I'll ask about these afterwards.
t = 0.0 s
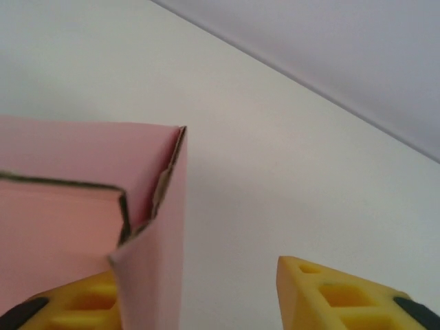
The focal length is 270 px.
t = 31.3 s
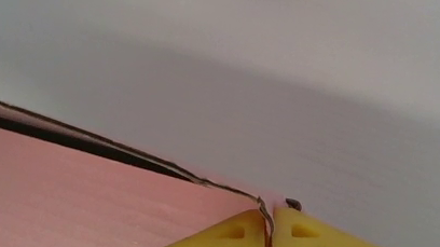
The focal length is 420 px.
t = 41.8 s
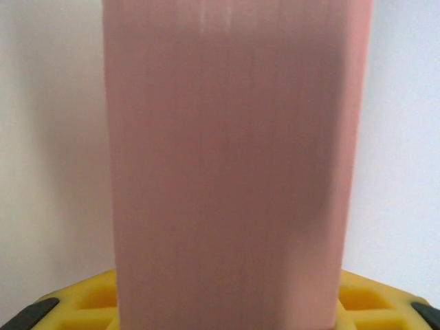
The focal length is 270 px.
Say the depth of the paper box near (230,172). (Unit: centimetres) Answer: 4.7 centimetres
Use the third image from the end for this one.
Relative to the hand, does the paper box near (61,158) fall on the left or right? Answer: left
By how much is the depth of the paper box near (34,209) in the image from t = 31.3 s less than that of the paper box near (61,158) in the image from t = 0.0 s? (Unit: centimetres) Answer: 12.7 centimetres
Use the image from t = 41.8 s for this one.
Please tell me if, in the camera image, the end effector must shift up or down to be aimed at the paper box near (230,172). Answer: up
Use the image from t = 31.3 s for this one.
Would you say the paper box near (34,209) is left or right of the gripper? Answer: left
